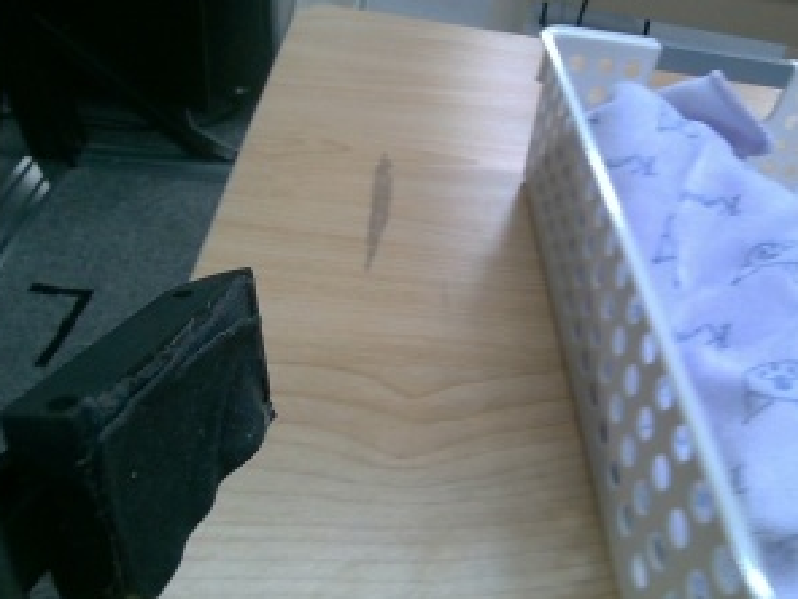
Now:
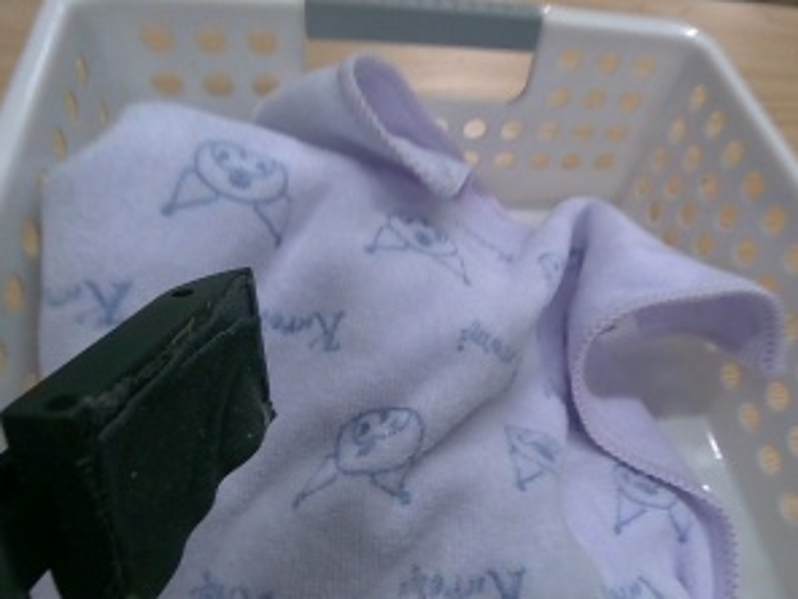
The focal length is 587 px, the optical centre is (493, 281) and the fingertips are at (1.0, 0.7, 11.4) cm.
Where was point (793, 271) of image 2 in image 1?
out of view
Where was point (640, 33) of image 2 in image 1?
out of view
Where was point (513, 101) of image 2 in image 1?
[764, 120]
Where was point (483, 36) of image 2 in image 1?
[757, 75]
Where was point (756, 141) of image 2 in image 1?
out of view
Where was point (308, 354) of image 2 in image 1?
[720, 218]
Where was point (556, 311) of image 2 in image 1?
out of view
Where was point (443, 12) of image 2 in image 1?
[737, 58]
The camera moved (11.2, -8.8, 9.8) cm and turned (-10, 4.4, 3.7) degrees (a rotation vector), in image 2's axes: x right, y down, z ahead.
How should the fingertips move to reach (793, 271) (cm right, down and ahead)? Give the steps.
Match in image 1: out of view, so can't triangulate
Estimated depth ~ 17.7 cm
Right of the camera = (x - centre x) * depth / focal length = (793 - 493) * 17.7 / 587 = 9.0 cm
Down from the camera = (y - centre y) * depth / focal length = (271 - 281) * 17.7 / 587 = -0.3 cm
From the fingertips = (right, down, depth) - fingertips = (9.0, -0.3, 17.7) - (1.0, 0.7, 11.4) = (8.0, -1.0, 6.3) cm
Between the fingers? no
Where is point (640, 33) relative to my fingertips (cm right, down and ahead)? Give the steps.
Match in image 1: out of view, so can't triangulate
Estimated depth ~ 20.9 cm
Right of the camera = (x - centre x) * depth / focal length = (640 - 493) * 20.9 / 587 = 5.2 cm
Down from the camera = (y - centre y) * depth / focal length = (33 - 281) * 20.9 / 587 = -8.8 cm
From the fingertips = (right, down, depth) - fingertips = (5.2, -8.8, 20.9) - (1.0, 0.7, 11.4) = (4.2, -9.5, 9.5) cm
Between the fingers? no
